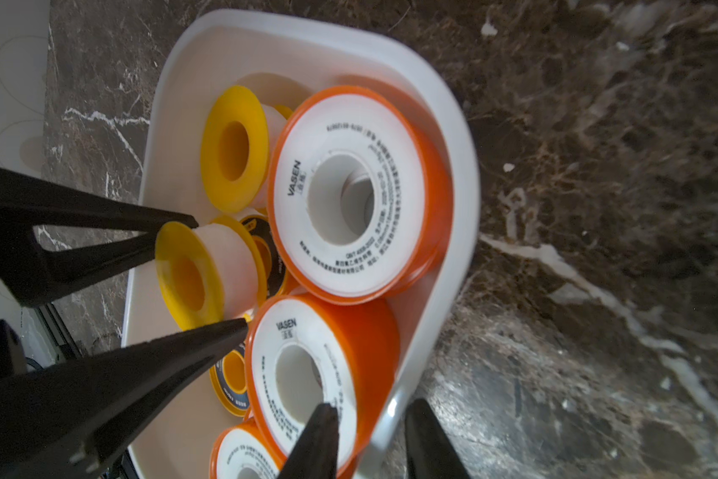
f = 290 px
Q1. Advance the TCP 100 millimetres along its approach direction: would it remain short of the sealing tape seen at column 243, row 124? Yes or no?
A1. no

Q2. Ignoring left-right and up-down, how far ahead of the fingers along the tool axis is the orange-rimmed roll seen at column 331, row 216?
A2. 4.5 centimetres forward.

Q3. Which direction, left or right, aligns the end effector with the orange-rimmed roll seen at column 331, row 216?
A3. My answer: left.

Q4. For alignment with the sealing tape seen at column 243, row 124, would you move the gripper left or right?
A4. Confirmed: left.

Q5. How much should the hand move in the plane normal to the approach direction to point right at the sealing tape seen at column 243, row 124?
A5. Move 6.2 centimetres left and 7.8 centimetres up.

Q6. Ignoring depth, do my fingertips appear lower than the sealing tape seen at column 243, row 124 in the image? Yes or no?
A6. Yes.

